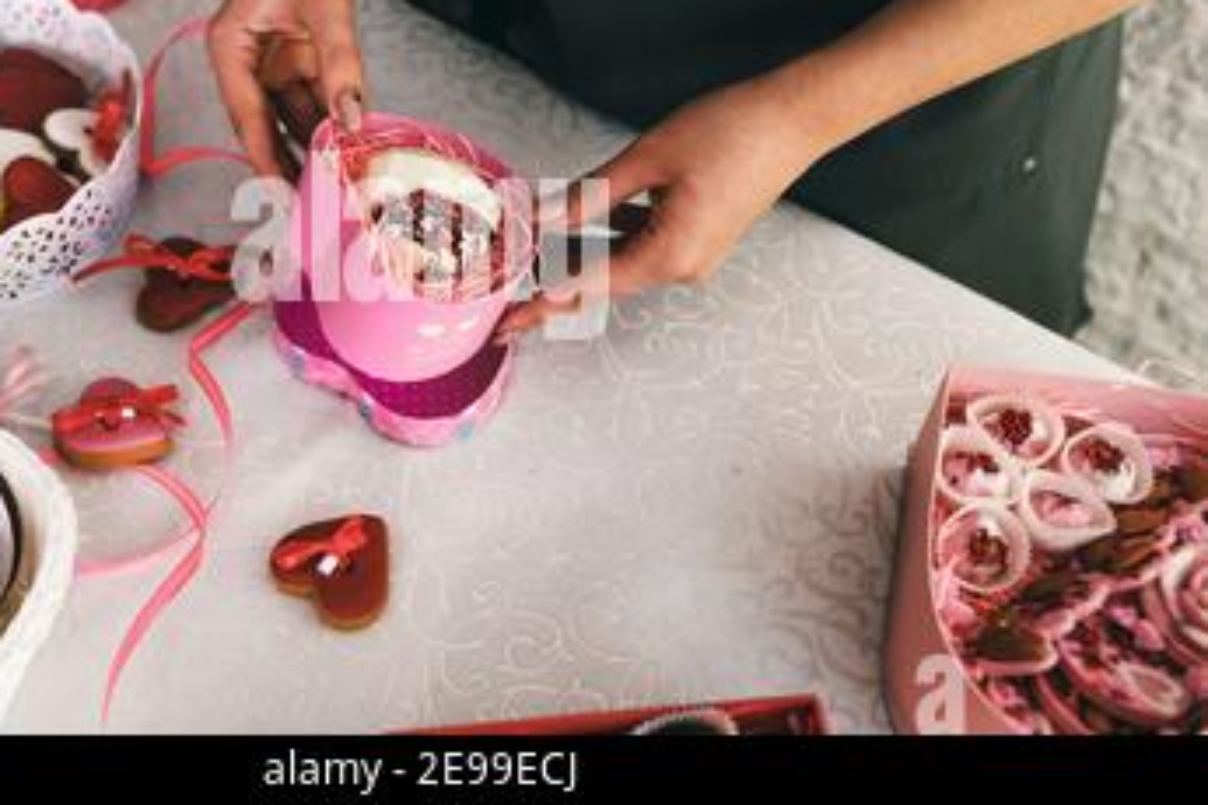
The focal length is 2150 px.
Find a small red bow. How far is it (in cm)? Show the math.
Pixel: (169, 260)
Endpoints: (89, 267), (232, 264)
Apparent span = √((232 − 89)² + (267 − 264)²) = 143 px
Physical span ≈ 7.6 cm
Distance = focal length × physical span ÷ apparent span = 2150 × 7.6 ÷ 143 = 114.3 cm
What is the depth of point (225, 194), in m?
1.200
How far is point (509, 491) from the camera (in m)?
1.077
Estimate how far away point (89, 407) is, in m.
1.072
